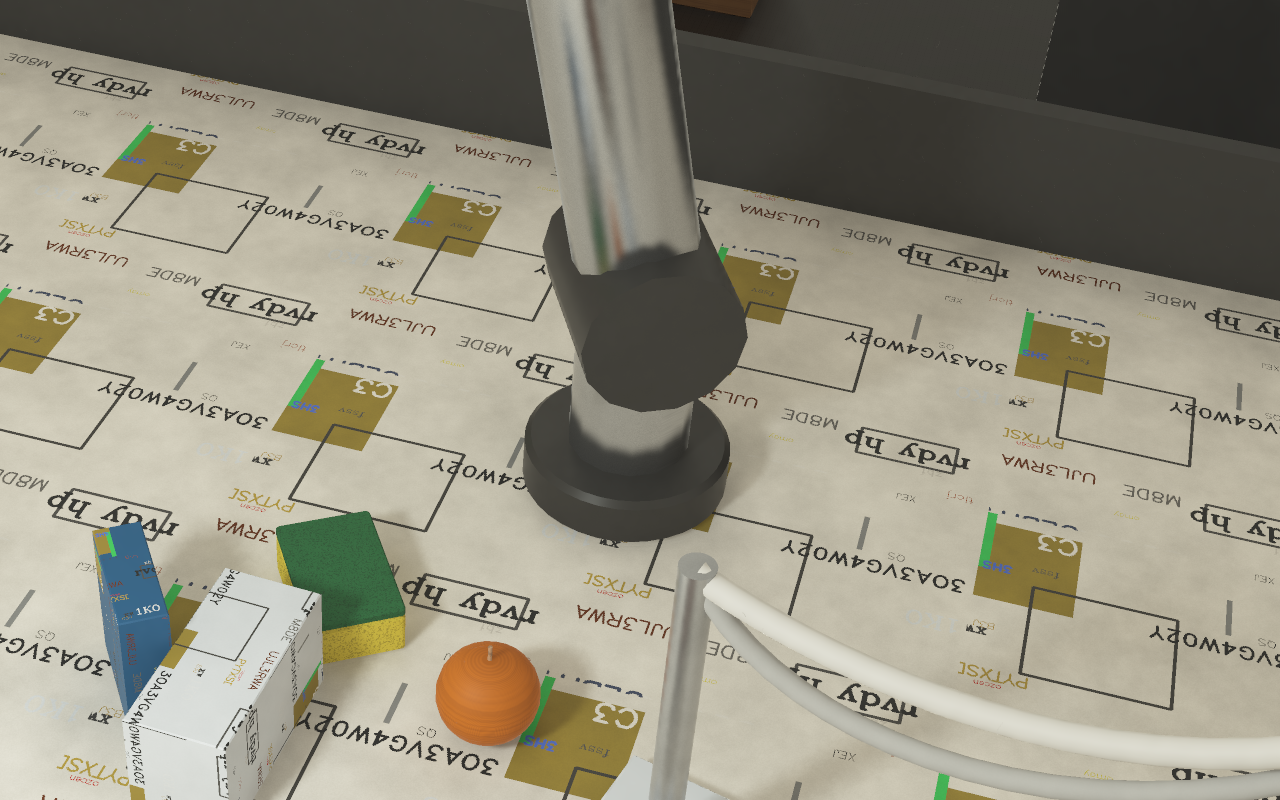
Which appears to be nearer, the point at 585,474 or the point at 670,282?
the point at 670,282

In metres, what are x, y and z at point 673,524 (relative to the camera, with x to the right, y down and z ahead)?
(0.021, 0.079, 1.316)

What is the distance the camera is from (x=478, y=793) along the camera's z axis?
45.34 inches

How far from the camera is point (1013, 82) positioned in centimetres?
308.6

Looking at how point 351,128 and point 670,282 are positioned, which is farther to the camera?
point 351,128

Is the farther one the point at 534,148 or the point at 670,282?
the point at 534,148

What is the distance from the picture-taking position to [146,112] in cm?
166.8

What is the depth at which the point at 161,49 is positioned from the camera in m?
1.713

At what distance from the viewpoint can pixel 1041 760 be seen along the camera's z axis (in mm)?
1204

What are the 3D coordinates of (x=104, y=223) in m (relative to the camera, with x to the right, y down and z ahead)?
(-0.400, -0.132, 1.545)

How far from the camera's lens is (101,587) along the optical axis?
1.167m

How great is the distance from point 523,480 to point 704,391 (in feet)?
0.527

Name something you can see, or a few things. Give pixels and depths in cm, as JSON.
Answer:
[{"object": "sponge", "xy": [345, 583], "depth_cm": 122.3}]

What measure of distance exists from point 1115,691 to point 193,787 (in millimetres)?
548

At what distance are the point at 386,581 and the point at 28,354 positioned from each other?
14.11 inches

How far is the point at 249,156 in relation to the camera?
163.1 cm

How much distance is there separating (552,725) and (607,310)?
24.3 centimetres

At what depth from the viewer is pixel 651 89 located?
3.739 ft
